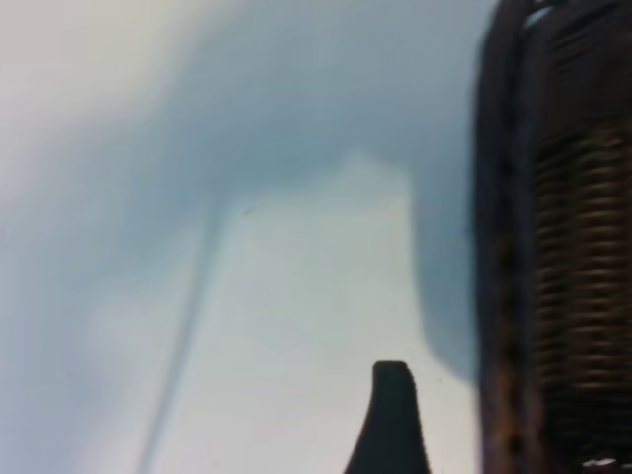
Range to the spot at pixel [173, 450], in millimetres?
Relative to the camera, the spot at pixel [173, 450] sits at a depth of 237 millimetres.
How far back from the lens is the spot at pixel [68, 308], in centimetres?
Measured from the camera, the spot at pixel [68, 308] is 23.8 centimetres away.
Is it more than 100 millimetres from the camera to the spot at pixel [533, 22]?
Yes
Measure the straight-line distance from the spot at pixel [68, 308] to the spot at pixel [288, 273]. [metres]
From the spot at pixel [68, 308] to the spot at pixel [288, 273] it is 0.105 metres.
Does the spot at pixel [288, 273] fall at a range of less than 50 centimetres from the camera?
Yes
